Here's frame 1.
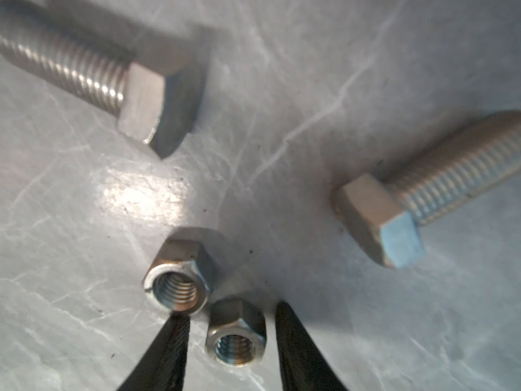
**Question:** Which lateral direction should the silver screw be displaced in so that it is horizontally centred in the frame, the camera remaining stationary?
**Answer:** Left.

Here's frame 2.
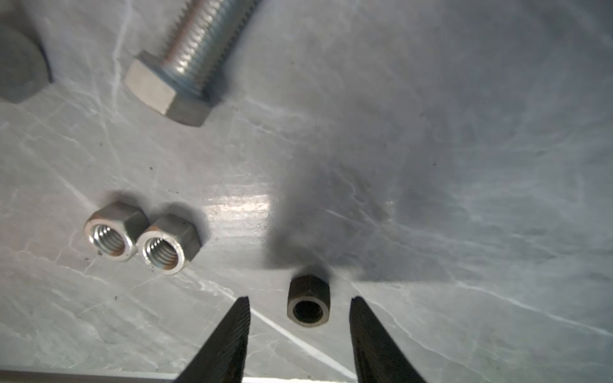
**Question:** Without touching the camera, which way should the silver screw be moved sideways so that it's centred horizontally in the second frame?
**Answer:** Right.

